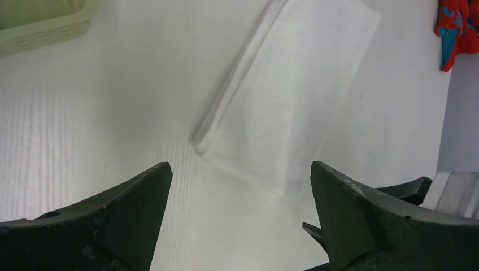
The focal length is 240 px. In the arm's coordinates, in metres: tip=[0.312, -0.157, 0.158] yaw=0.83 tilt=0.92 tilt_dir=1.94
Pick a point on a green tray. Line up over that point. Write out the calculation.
Green tray: at (40, 27)
Going straight down, the gripper lands at: (175, 143)
Gap right in the image ≈ -0.104 m
Gap up in the image ≈ 0.088 m
Image right, in the arm's axes = (cos(yaw), sin(yaw)) = (cos(0.83), sin(0.83)) = (0.675, 0.738)
Image up, in the arm's axes = (-sin(yaw), cos(yaw)) = (-0.738, 0.675)
Move = gap right · image right + gap up · image up = -0.104 · (0.675, 0.738) + 0.088 · (-0.738, 0.675) = (-0.135, -0.017) m
Goal = tip + move = (0.312, -0.157) + (-0.135, -0.017) = (0.177, -0.174) m
Length of the move = √((-0.135)² + (-0.017)²) = 0.136 m
Lined up already (within 0.02 m)? 0.136 ≥ 0.02, so no
